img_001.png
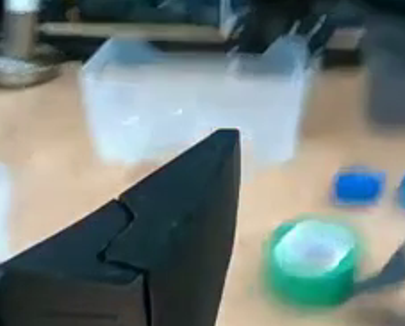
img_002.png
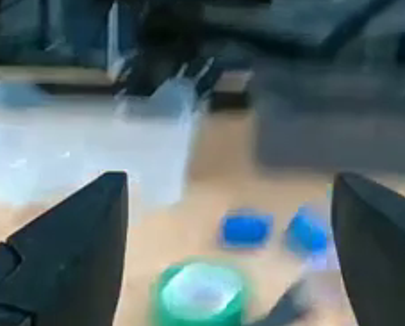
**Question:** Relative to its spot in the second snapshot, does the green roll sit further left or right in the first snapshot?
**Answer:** Right.

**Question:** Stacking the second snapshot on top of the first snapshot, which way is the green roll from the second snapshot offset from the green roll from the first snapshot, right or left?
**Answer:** Left.

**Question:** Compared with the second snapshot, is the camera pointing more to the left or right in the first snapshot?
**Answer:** Left.

